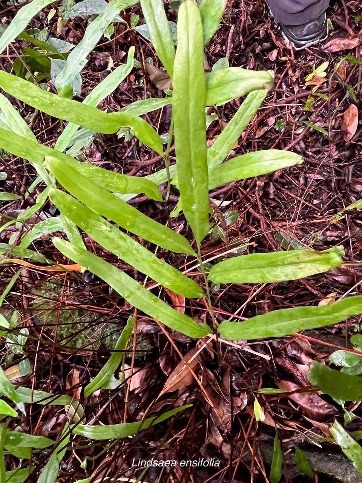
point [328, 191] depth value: 70.1 cm
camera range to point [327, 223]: 66.5 cm
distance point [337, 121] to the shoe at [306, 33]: 20.0 cm
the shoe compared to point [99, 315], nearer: point [99, 315]
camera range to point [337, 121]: 73.1 cm
